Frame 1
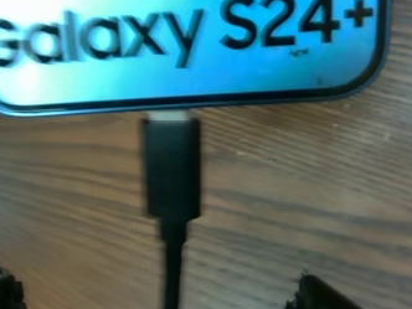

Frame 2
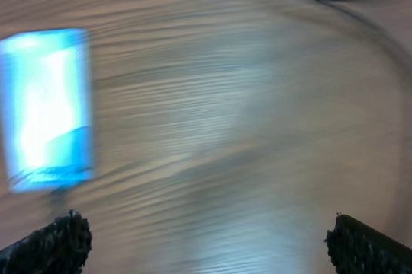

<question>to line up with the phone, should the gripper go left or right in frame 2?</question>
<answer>Left</answer>
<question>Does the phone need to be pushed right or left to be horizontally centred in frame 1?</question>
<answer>Right</answer>
